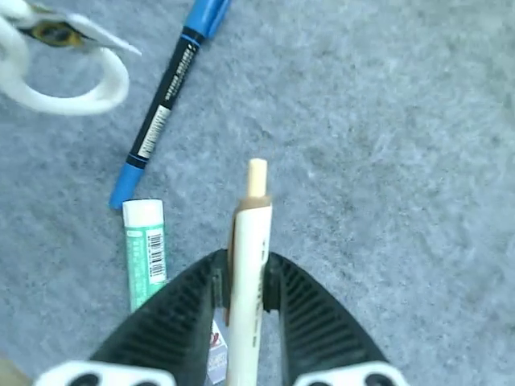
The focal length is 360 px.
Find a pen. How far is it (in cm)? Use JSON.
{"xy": [250, 218], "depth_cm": 11.4}
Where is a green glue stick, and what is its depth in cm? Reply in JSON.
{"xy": [145, 248], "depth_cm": 18.5}
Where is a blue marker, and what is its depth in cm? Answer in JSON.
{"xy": [164, 96], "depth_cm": 18.4}
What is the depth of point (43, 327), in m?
0.207
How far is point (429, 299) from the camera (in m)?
0.196
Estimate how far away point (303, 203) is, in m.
0.195
